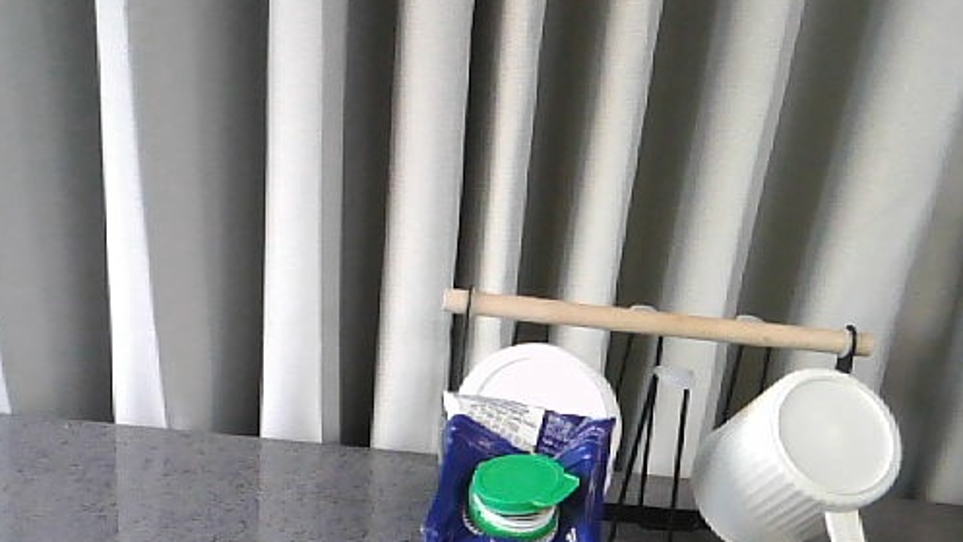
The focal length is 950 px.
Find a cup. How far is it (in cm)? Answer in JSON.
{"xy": [810, 453], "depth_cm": 47.5}
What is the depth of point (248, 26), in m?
0.63
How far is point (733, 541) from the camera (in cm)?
54.1
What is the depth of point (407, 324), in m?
0.69
